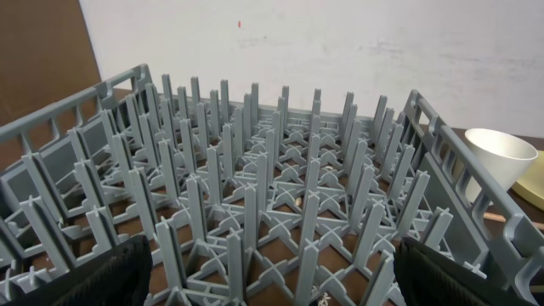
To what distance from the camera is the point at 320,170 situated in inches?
15.91

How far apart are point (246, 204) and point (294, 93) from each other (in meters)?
0.40

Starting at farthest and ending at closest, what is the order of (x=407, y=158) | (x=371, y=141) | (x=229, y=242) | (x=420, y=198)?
(x=371, y=141) → (x=407, y=158) → (x=420, y=198) → (x=229, y=242)

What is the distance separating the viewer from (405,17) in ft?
1.62

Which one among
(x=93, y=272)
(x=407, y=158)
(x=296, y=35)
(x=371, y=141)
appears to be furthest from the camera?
(x=296, y=35)

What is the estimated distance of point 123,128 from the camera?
0.46 metres

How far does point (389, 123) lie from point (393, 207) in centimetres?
15.2

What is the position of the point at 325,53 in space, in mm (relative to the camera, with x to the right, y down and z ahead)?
(102, -197, 545)

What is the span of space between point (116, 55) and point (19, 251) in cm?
49.8

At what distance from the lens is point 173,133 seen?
1.519 feet

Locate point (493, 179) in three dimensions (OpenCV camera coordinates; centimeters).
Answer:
(19.7, 2.4, 24.6)

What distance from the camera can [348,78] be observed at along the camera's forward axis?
1.840 ft

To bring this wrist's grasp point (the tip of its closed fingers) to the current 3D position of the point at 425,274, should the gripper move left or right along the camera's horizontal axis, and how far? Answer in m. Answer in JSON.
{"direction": "right", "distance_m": 0.044}

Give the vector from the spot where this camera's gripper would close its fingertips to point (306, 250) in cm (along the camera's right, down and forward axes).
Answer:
(2.2, 3.2, 9.1)

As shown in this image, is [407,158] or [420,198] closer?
[420,198]

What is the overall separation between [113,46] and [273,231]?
1.909 ft

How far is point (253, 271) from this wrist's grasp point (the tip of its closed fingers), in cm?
18.4

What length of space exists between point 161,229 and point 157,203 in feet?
0.46

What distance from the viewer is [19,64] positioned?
0.49 metres

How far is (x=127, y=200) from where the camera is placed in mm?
340

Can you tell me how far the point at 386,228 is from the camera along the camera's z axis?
304 mm

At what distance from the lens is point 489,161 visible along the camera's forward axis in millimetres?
321

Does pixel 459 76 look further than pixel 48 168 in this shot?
Yes

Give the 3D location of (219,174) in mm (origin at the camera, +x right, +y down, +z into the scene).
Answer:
(-62, 24, 312)

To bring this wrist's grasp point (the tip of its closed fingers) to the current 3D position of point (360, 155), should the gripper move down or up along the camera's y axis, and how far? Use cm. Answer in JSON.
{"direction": "up", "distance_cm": 3.2}

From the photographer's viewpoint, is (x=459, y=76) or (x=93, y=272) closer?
(x=93, y=272)

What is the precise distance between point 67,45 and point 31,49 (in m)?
0.08
